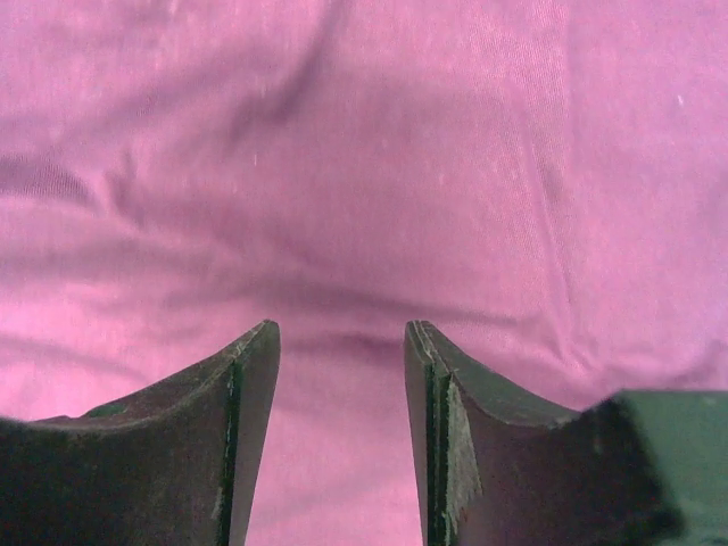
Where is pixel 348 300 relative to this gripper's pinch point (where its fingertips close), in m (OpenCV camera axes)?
(0.001, -0.007, 0.039)

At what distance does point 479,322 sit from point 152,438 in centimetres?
16.1

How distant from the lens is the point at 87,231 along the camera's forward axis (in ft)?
0.57

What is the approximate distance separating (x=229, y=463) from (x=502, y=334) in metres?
0.14

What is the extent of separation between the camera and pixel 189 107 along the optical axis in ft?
0.53

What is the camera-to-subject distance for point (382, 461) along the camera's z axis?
0.718 ft

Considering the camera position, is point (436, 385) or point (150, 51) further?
point (150, 51)

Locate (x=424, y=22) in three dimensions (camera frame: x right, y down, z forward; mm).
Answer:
(21, -89, 154)

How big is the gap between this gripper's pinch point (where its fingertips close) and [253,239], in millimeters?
56

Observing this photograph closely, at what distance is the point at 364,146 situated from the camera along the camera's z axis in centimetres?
16.8

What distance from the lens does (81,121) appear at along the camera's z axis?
0.16m

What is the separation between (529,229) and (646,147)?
0.05 meters

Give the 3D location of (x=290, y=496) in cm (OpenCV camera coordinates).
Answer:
(-3.7, 11.1, 22.4)

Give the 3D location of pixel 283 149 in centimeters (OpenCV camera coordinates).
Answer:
(-3.0, -4.8, 16.7)

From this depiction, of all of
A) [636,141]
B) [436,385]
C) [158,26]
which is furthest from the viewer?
[636,141]

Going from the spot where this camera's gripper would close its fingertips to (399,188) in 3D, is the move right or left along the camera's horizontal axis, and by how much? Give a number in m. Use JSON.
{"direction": "right", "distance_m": 0.022}

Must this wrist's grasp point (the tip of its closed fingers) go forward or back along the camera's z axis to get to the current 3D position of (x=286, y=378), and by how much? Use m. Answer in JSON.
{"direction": "forward", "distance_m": 0.051}

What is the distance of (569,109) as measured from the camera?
0.547 feet

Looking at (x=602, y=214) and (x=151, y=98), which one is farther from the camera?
(x=602, y=214)

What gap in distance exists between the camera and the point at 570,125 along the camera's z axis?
169mm

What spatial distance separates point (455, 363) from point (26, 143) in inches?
6.71

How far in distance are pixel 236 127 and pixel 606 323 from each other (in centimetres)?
17.7

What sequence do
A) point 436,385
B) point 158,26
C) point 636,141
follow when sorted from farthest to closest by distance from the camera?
point 636,141, point 158,26, point 436,385

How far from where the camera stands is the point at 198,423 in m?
0.07

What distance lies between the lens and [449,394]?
84mm

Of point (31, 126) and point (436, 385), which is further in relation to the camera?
point (31, 126)

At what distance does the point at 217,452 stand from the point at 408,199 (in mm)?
122
